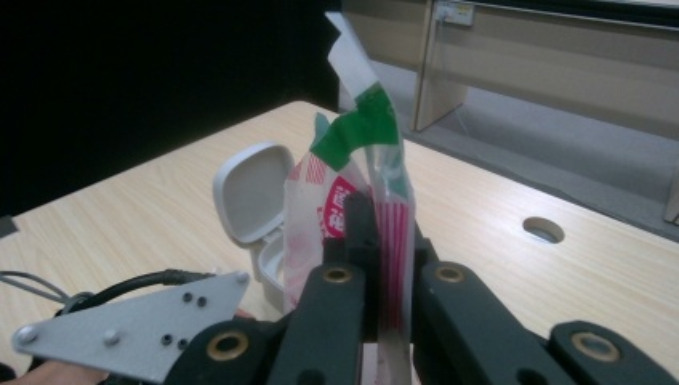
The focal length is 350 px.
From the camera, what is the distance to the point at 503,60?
5.350 feet

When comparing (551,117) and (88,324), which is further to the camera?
(551,117)

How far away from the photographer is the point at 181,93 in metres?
1.108

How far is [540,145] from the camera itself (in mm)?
2014

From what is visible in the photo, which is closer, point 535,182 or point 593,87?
point 593,87

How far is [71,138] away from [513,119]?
7.594 feet

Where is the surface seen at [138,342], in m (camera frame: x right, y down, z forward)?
(-0.088, 0.066, 0.152)

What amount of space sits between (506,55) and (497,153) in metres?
0.542

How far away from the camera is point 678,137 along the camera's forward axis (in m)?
1.353

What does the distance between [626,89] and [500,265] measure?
1452mm

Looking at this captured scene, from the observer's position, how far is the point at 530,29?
1495 millimetres

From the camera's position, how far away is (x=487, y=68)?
1.697 meters

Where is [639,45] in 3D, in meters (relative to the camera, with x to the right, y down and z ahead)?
(1.120, -0.547, 1.290)

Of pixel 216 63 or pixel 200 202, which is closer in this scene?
pixel 200 202

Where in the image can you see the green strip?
(361, 130)

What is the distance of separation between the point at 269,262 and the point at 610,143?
2417 mm

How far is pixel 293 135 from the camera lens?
0.650 meters

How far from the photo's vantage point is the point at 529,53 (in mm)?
1547
